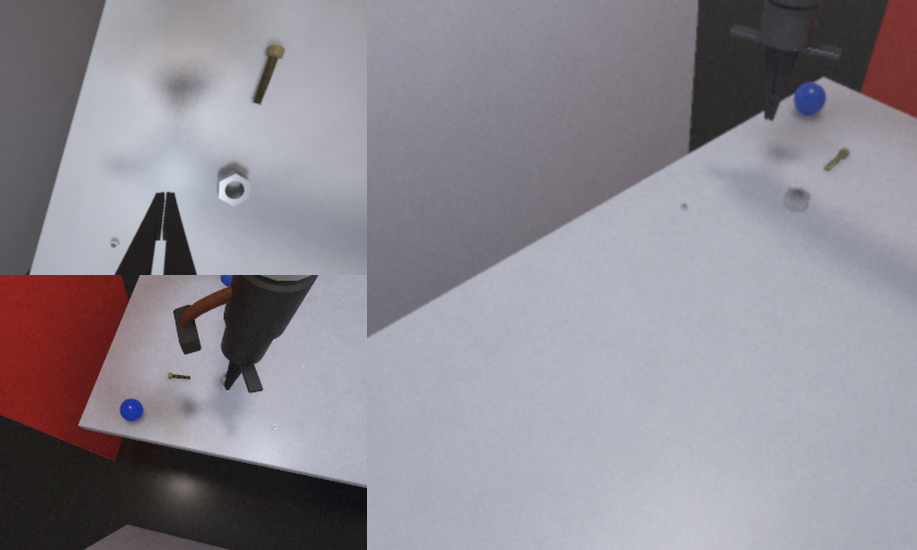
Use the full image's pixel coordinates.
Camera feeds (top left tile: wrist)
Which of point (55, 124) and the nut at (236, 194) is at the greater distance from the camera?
point (55, 124)

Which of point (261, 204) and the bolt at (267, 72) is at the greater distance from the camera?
point (261, 204)

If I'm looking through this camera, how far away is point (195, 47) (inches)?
about 8.6 in

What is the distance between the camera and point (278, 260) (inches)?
about 10.9 in

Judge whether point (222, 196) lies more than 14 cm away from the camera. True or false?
true

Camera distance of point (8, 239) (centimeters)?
about 87.7 cm

